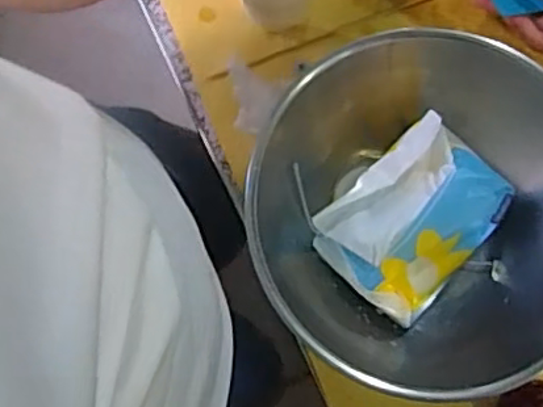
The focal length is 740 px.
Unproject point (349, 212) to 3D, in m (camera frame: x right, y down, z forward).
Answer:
(0.053, 0.006, 0.506)

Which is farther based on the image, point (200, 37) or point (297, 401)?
point (297, 401)

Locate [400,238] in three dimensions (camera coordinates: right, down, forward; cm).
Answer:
(8.4, 2.3, 48.2)

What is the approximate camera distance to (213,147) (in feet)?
1.888

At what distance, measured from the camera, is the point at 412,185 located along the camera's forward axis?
1.677 feet

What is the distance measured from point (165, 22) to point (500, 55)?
0.879 ft

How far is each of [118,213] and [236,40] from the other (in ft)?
1.013

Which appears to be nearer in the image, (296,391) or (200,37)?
(200,37)

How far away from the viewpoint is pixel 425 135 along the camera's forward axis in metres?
0.498

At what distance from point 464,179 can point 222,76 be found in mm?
211

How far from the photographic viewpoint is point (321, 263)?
21.24 inches

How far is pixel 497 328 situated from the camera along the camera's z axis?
20.23 inches

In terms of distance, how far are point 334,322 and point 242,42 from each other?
0.761 feet

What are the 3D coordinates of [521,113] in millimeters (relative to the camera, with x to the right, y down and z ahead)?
(175, -63, 504)

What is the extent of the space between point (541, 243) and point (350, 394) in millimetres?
176

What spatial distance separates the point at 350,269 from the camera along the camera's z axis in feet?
1.613

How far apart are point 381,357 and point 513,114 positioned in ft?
0.628

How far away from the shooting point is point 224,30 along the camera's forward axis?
588mm

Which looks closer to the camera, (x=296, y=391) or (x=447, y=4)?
(x=447, y=4)

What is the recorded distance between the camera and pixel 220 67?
0.585 m

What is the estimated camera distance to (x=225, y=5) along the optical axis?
0.589 m
